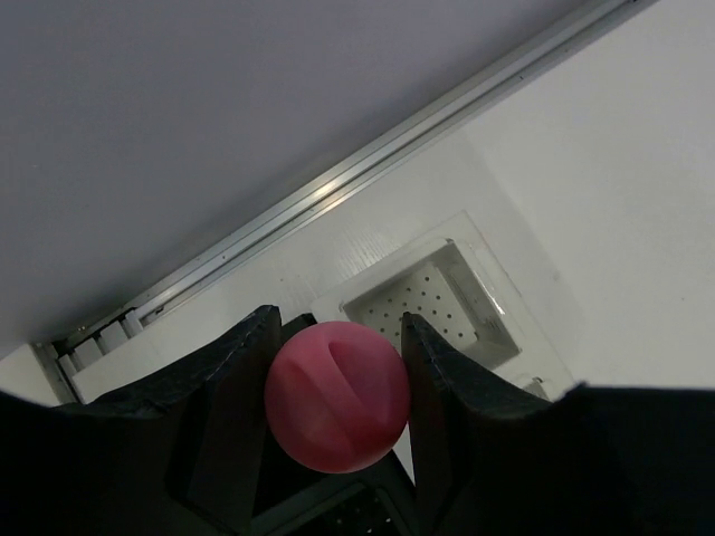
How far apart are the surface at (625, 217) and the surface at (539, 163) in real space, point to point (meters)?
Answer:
I'd say 0.086 m.
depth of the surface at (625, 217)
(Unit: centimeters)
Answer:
The camera is 37.4 cm from the surface at (625, 217).
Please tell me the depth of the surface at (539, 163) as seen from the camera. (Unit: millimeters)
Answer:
384 mm.
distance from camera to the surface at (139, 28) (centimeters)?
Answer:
Estimated at 18.1 cm.
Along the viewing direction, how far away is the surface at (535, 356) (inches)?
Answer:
9.6 in, roughly.
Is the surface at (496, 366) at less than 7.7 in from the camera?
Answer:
No.
